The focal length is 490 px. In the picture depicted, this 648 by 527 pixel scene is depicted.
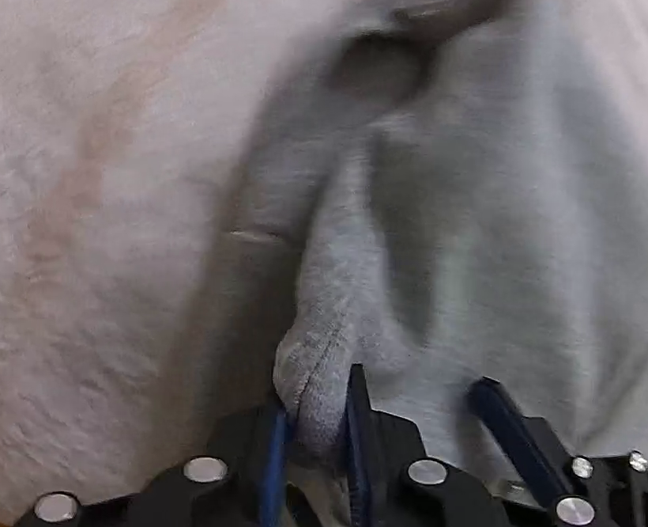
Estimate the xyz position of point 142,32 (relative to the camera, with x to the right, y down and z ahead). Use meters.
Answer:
(-0.057, -0.072, 0.131)

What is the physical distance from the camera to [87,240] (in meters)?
0.136

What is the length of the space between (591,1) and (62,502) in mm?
344

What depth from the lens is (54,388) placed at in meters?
0.135

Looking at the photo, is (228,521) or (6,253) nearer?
(228,521)

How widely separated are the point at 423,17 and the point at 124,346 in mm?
148

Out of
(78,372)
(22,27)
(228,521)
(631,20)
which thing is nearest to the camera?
(228,521)

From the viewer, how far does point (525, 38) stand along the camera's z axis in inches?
5.48

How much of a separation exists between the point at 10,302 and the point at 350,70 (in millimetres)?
136

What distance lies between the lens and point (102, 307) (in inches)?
5.50

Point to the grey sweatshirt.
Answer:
(515,237)

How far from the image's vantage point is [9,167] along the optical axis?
12.0 cm

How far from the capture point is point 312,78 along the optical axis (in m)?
0.160

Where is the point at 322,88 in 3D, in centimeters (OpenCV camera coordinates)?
(-0.1, -6.0, 15.8)

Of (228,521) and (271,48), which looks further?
(271,48)

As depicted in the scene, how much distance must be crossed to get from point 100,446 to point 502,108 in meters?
0.168

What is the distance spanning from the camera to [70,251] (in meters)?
0.134

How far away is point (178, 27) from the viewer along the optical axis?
136 mm
